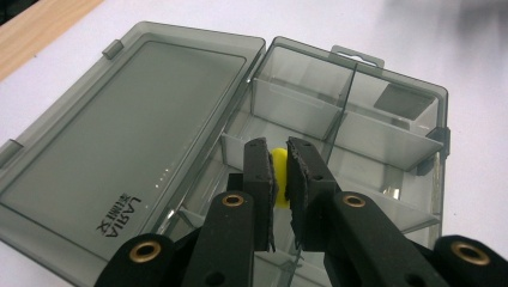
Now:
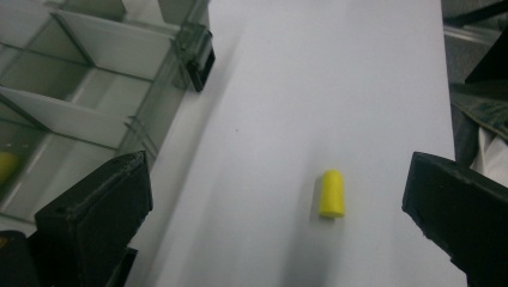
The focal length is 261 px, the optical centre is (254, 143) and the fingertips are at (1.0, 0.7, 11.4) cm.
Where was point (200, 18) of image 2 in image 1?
[443, 122]
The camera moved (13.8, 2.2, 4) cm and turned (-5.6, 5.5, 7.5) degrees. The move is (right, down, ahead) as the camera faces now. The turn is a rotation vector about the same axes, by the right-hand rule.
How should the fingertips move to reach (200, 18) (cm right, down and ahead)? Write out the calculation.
Same point in image 1: (443, 122)
Lens distortion: small
Corrected for the turn = (443, 122) rotated by (5.6, -5.5, -7.5) degrees = (404, 76)
Parallax in x = 404 - 200 = 204 px
Pixels from centre = 404 - 254 = 150 px
Depth = (focal length × move right - pixels from centre × move ahead) / parallax = (261 × 13.8 - 150 × 4) / 204 = (3601.8 - 600) / 204 = 3001.8 / 204 = 14.7 cm
Right of the camera = (x - centre x) × depth / focal length = (200 - 254) × 14.7 / 261 = -3.0 cm
Down from the camera = (y - centre y) × depth / focal length = (18 - 143) × 14.7 / 261 = -7.0 cm
From the fingertips = (right, down, depth) - fingertips = (-3.0, -7.0, 14.7) - (1.0, 0.7, 11.4) = (-4.0, -7.7, 3.3) cm
Between the fingers? no
